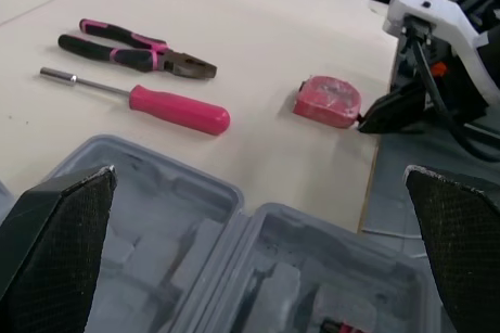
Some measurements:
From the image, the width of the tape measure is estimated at 6 centimetres.
